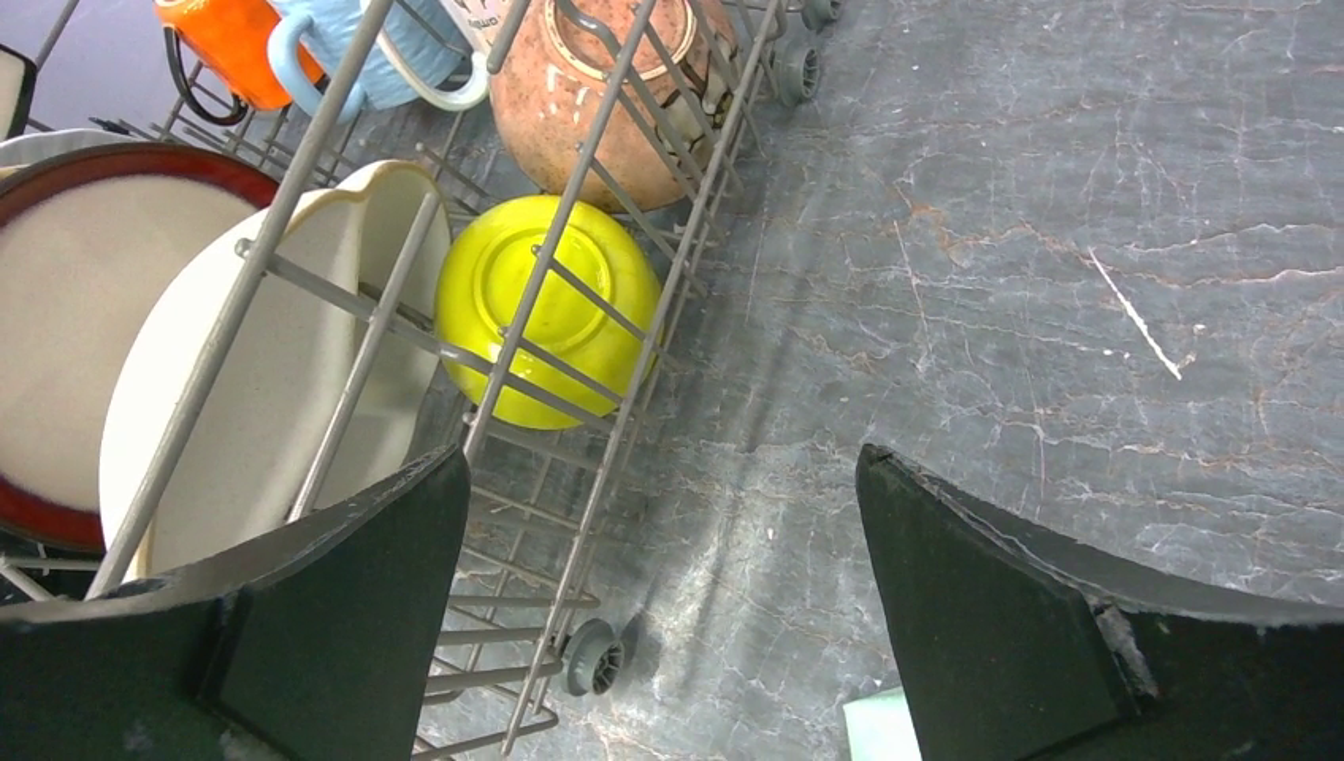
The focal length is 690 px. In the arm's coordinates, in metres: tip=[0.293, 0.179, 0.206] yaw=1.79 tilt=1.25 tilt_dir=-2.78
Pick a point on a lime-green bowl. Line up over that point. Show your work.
Lime-green bowl: at (571, 328)
Spot straight below the gripper: (830, 545)
Error right in the image: about -0.079 m
Error up in the image: about 0.080 m
Image right, in the arm's axes = (cos(yaw), sin(yaw)) = (cos(1.79), sin(1.79)) = (-0.217, 0.976)
Image up, in the arm's axes = (-sin(yaw), cos(yaw)) = (-0.976, -0.217)
Move = error right * image right + error up * image up = -0.079 * (-0.217, 0.976) + 0.080 * (-0.976, -0.217) = (-0.061, -0.094) m
Target = tip + move = (0.293, 0.179) + (-0.061, -0.094) = (0.232, 0.085) m
Distance to move = sqrt((-0.061)^2 + (-0.094)^2) = 0.112 m
Lined up to begin with (within 0.02 m)? 0.112 >= 0.02, so no
